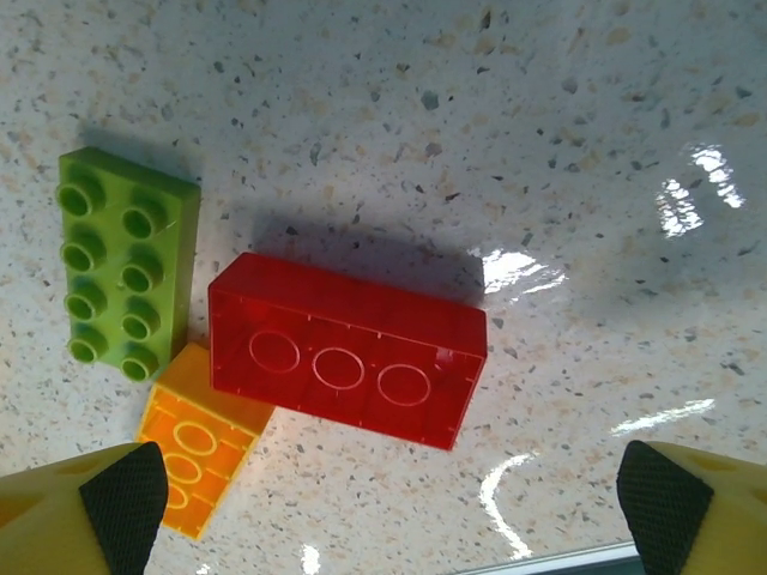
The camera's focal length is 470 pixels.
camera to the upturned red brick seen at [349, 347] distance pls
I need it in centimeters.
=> 11.0 cm
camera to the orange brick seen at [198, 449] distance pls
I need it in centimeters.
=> 13.5 cm
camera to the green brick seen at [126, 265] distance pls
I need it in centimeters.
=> 11.6 cm
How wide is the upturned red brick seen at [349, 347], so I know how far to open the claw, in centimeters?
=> 3.6 cm
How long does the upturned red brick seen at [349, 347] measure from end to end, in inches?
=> 2.5 in
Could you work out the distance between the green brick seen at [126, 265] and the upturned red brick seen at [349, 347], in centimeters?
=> 6.0 cm
